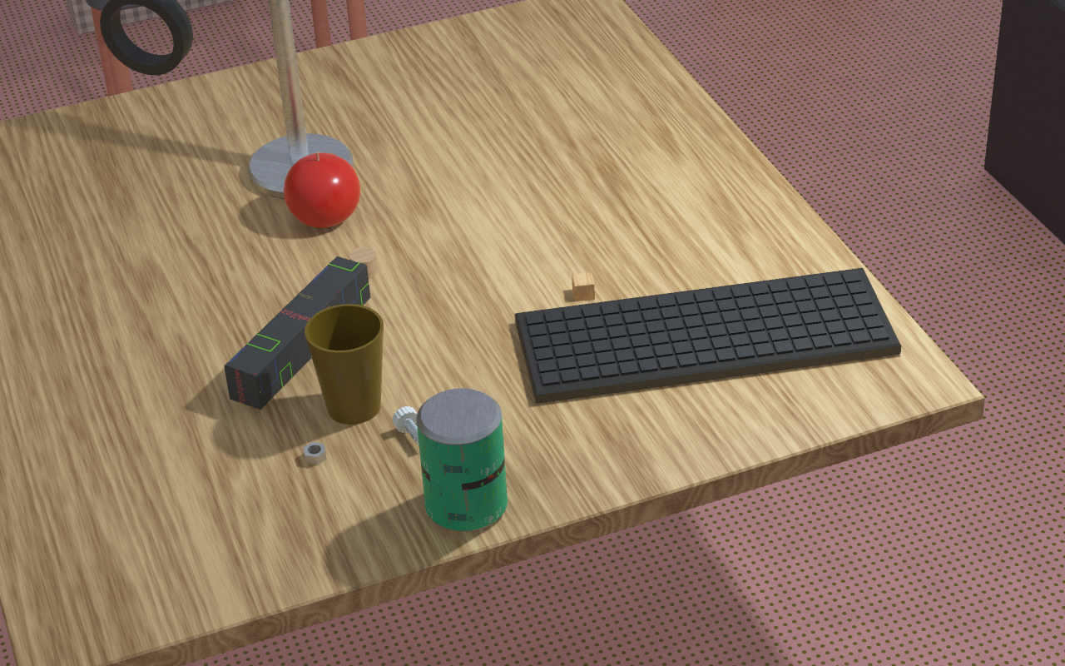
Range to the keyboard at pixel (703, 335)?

about 1.99 m

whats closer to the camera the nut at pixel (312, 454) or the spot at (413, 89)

the nut at pixel (312, 454)

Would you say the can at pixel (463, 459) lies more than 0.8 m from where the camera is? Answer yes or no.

yes

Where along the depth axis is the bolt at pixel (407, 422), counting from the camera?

about 1.91 m

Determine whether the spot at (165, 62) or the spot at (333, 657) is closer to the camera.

the spot at (165, 62)

